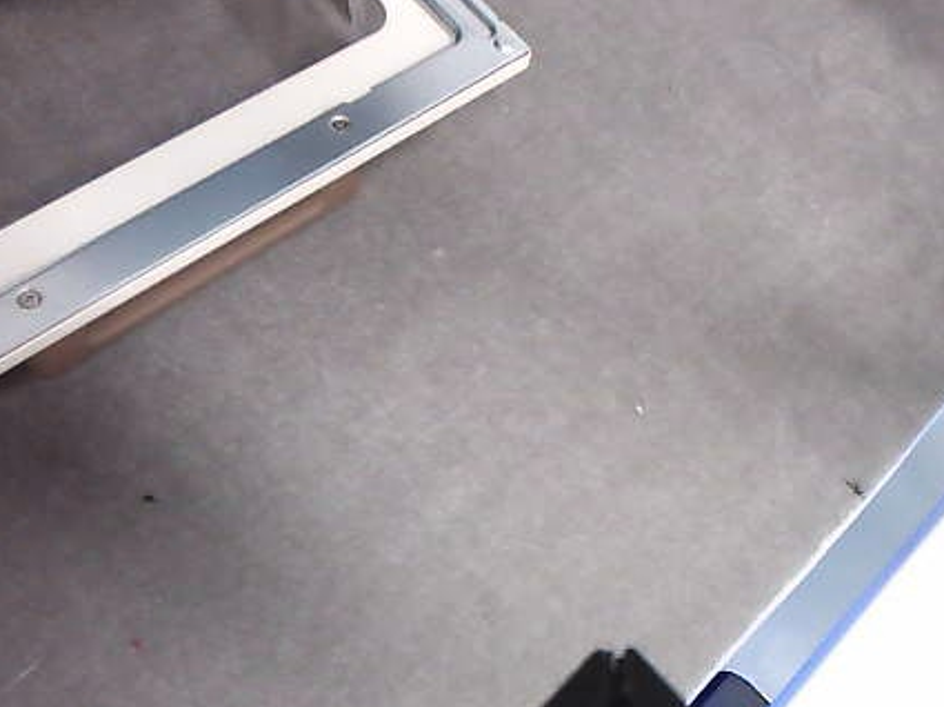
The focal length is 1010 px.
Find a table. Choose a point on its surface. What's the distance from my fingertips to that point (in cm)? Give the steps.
Where the fingertips would meet: at (614, 683), depth: about 13.3 cm
Table: at (556, 390), depth: about 40.0 cm
Ahead = object depth - fingertip depth = 40.0 - 13.3 = 26.7 cm
Right of the fingertips: about -2.3 cm
Down from the fingertips: about -6.3 cm
Total distance = sqrt(ahead^2 + right^2 + down^2) = sqrt(26.7^2 + (-2.3)^2 + (-6.3)^2) = 27.5 cm
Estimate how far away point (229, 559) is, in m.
0.343
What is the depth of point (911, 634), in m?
0.408
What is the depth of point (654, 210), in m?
0.442
